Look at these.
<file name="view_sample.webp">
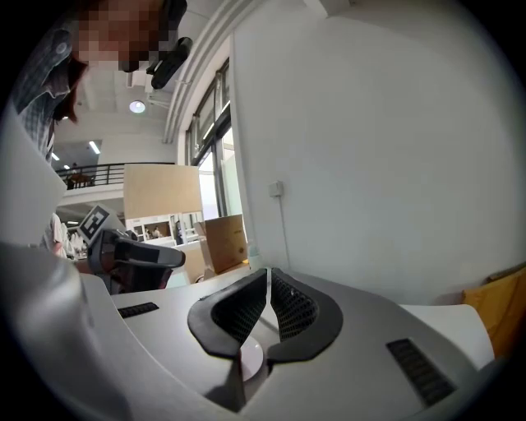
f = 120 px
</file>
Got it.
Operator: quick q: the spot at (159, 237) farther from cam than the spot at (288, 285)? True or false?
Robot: True.
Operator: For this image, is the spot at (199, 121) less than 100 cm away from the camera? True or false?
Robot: False.
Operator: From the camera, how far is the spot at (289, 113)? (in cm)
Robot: 60.3 cm.
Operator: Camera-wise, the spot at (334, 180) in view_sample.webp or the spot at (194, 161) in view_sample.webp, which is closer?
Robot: The spot at (334, 180) in view_sample.webp.
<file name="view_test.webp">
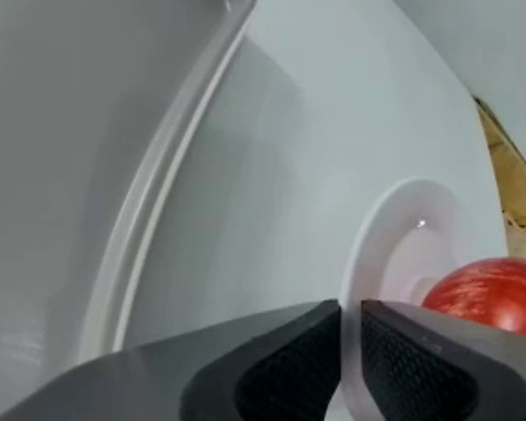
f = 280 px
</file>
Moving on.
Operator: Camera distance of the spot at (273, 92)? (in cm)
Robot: 15.5 cm.
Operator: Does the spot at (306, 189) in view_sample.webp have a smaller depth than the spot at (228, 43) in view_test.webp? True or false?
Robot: False.
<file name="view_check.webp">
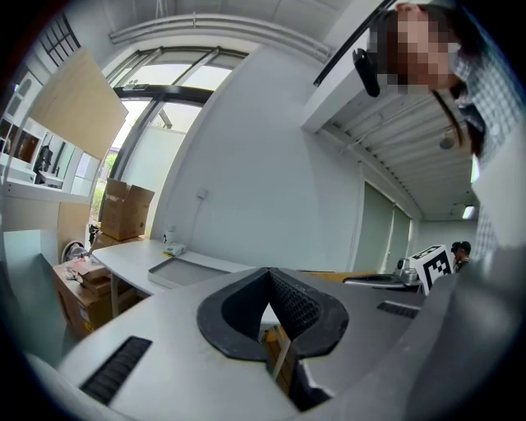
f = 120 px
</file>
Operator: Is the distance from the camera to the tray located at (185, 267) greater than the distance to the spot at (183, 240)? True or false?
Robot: False.
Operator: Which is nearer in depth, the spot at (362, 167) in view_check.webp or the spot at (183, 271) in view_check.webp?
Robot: The spot at (183, 271) in view_check.webp.
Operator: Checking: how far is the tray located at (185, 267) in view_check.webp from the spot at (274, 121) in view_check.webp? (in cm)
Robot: 162.4 cm.
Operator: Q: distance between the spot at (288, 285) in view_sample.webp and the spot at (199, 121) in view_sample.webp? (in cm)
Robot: 445.8 cm.
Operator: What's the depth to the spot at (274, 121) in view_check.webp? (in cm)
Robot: 127.9 cm.
